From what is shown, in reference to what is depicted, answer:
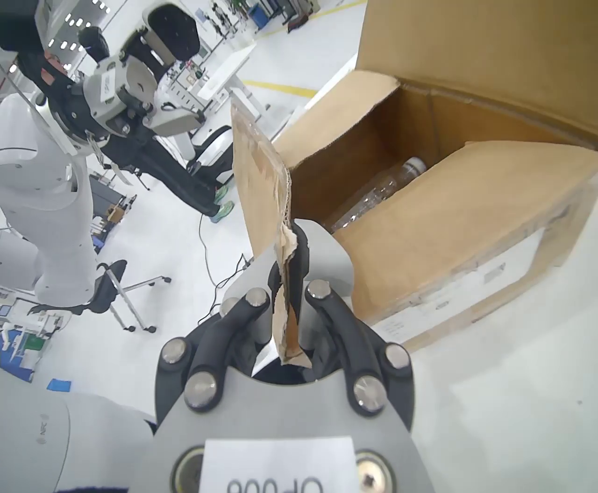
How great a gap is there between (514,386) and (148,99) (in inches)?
18.69

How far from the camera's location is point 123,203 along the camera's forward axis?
4.478 metres

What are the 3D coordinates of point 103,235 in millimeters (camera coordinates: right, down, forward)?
(-3699, 17, 4170)

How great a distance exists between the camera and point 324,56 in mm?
2247

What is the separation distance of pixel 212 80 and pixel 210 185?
0.995m

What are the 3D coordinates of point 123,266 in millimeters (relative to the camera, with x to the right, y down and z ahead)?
(-1399, 261, 1772)

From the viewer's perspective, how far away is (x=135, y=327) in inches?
77.20

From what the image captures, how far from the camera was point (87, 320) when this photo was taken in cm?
278.9

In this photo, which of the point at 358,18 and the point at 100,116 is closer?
the point at 100,116

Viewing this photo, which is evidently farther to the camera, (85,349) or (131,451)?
(85,349)

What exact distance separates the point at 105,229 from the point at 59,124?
531.8 centimetres

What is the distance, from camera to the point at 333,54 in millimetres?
2146

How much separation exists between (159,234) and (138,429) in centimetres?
276.0

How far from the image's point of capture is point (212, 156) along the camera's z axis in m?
2.045

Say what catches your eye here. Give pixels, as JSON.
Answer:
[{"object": "clear ribbed plastic bottle", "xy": [373, 191]}, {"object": "brown corrugated cardboard box", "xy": [444, 252]}]

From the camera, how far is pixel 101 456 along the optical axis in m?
0.267

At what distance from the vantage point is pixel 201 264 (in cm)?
184.4
